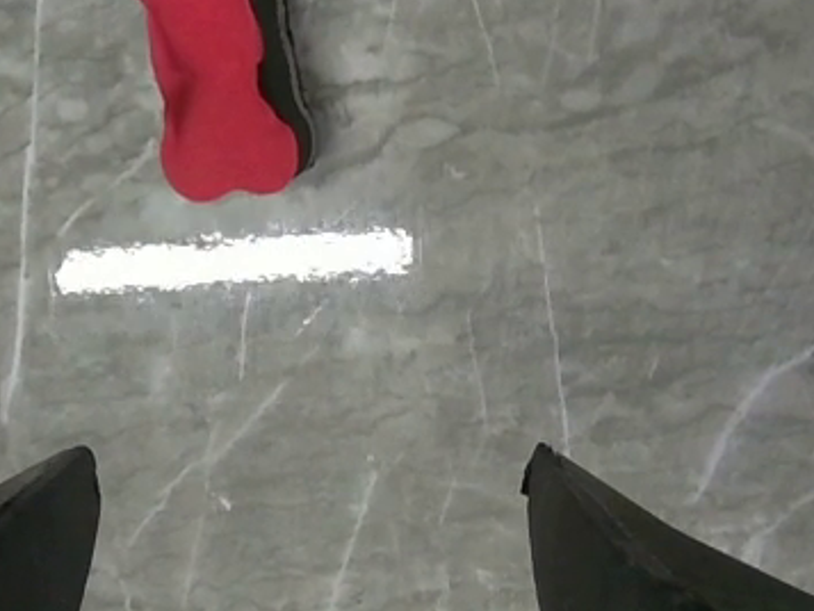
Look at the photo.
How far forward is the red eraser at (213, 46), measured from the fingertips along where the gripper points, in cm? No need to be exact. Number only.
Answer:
12
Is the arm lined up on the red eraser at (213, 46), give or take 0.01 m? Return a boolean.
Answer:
false
